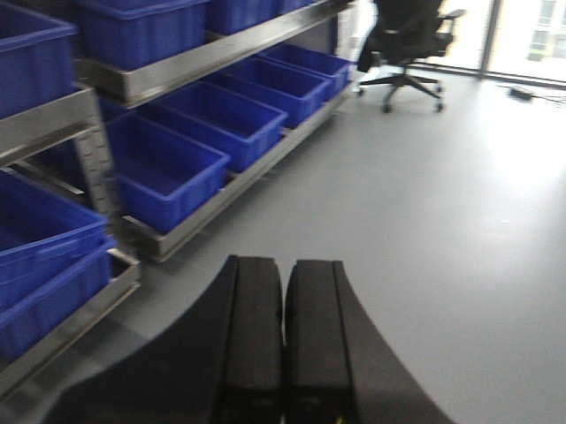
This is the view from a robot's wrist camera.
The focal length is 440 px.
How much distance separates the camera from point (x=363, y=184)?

I'd say 209.3 cm.

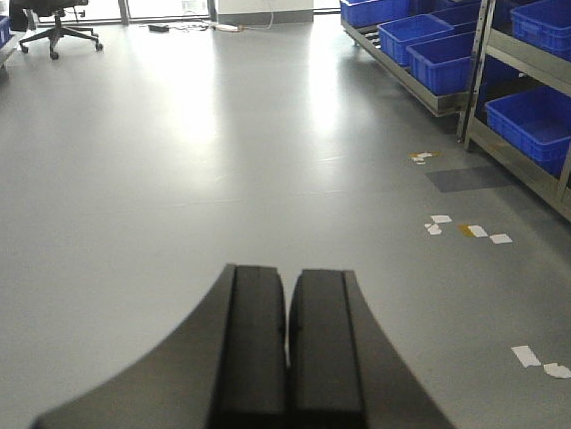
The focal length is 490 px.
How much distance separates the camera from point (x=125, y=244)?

I'd say 173.5 cm.

